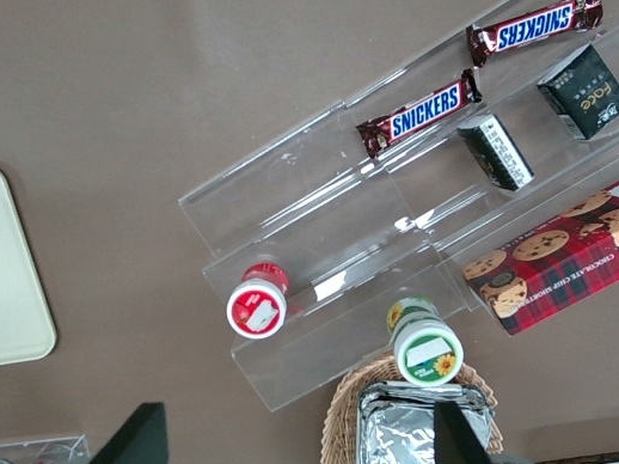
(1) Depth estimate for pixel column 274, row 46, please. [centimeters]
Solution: The depth is 54.4 centimeters.
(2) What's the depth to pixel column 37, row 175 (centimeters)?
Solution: About 58.4 centimeters.
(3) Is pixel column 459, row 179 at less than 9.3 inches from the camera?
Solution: No.
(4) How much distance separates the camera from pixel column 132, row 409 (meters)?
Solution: Approximately 0.651 meters.
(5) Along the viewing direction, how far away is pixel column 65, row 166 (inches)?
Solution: It's about 22.8 inches away.
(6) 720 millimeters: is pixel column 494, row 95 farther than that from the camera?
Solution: No.
